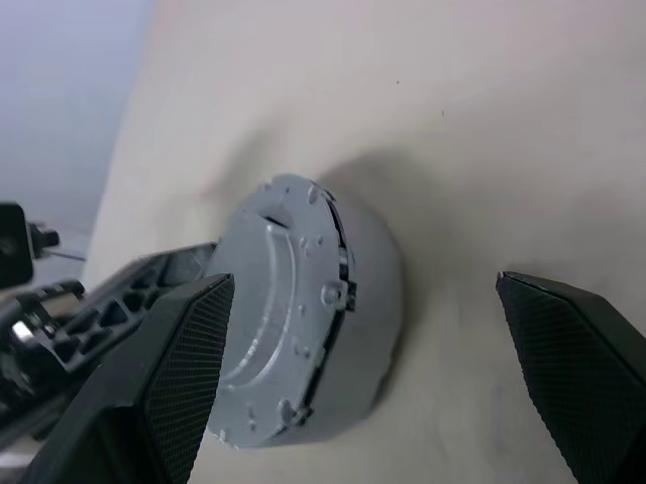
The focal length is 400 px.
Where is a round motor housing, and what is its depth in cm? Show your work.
Location: (313, 261)
Edges: (303, 178), (306, 440)
Size in pixels = sqrt((306 - 303)**2 + (440 - 178)**2) = 262 px
True size ~ 7.9 cm
Depth = focal length * true size / size in pixels = 400 * 7.9 / 262 = 12.1 cm
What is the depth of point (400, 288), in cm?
12.5
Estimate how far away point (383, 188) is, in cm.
14.6
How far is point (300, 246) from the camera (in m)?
0.12
